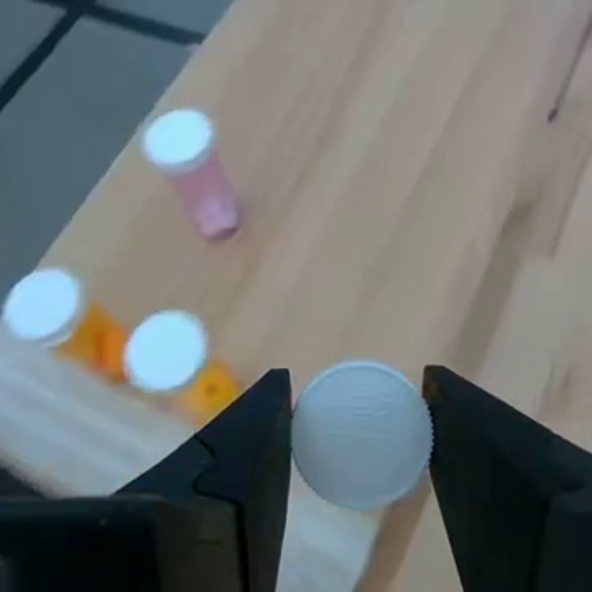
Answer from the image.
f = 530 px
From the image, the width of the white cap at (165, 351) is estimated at 0.028 m.
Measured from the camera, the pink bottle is 0.204 m away.
